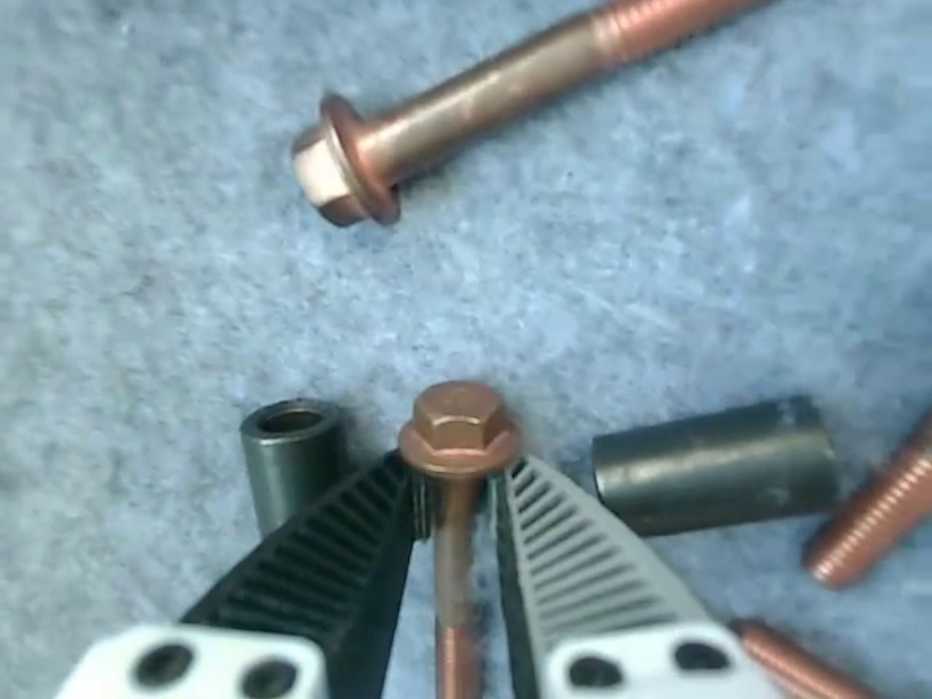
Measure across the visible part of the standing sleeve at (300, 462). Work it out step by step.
Physical span: about 1.7 cm
Edges: (246, 472), (348, 455)
Span in the image = sqrt((348 - 246)^2 + (472 - 455)^2) = 103 px
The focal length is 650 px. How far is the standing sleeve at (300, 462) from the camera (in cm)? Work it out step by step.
Distance from the camera = focal length * physical span / span in the image = 650 * 1.7 / 103 = 10.7 cm
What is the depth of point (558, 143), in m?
0.097
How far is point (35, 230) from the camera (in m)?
0.116
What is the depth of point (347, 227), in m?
0.106
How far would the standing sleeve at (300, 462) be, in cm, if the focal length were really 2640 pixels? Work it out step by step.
Distance from the camera = focal length * physical span / span in the image = 2640 * 1.7 / 103 = 43.6 cm
